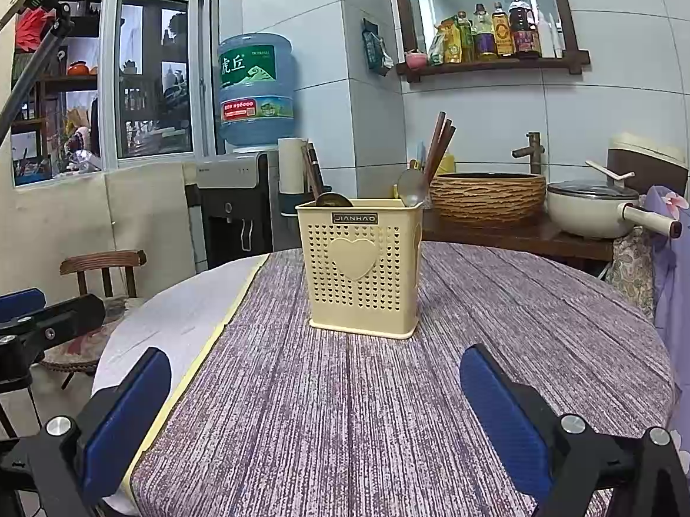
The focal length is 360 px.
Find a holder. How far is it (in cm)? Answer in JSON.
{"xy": [359, 268], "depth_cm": 40.4}
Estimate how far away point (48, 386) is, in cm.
73.1
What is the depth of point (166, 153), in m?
1.20
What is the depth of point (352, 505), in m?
0.19
